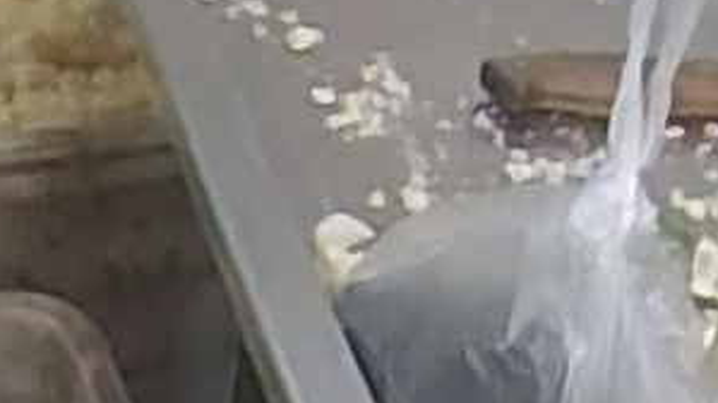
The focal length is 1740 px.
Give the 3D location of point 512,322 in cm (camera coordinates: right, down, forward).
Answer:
(4.5, 3.5, 51.0)

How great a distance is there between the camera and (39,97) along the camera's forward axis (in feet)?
3.131

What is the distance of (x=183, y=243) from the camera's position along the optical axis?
1003 millimetres

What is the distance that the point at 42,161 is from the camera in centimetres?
92.6

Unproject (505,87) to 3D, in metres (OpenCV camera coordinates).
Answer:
(0.061, -0.047, 0.732)

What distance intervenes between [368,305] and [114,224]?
431 mm

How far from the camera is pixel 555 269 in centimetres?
50.8

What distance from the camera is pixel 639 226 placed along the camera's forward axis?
52.5cm

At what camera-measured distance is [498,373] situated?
52.1cm

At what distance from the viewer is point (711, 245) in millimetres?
654

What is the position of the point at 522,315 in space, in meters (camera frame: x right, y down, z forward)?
(0.047, 0.033, 0.508)

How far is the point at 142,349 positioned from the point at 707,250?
498 millimetres

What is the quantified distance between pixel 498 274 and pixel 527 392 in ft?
0.119

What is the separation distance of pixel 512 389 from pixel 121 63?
56.4cm

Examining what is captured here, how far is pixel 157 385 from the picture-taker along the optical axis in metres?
1.108

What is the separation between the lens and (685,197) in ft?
2.278

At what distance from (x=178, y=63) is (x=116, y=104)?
6.63 inches
